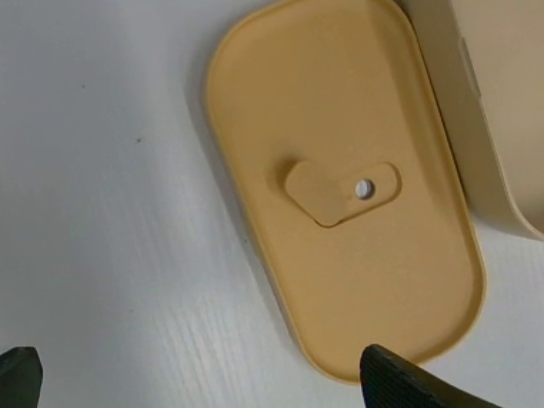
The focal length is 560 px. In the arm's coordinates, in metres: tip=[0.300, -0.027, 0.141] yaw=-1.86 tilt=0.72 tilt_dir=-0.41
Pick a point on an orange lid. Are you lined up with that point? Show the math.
Orange lid: at (344, 181)
Where the gripper would land, going straight down: (172, 289)
Error right in the image ≈ 0.082 m
Error up in the image ≈ 0.050 m
Image right, in the arm's axes = (cos(yaw), sin(yaw)) = (cos(-1.86), sin(-1.86)) = (-0.285, -0.958)
Image up, in the arm's axes = (-sin(yaw), cos(yaw)) = (0.958, -0.285)
Move = error right × image right + error up × image up = 0.082 × (-0.285, -0.958) + 0.050 × (0.958, -0.285) = (0.025, -0.093) m
Target = tip + move = (0.300, -0.027) + (0.025, -0.093) = (0.325, -0.120) m
Length of the move = √(0.025² + (-0.093)²) = 0.096 m
Lined up (within 0.02 m)? 0.096 ≥ 0.02, so no
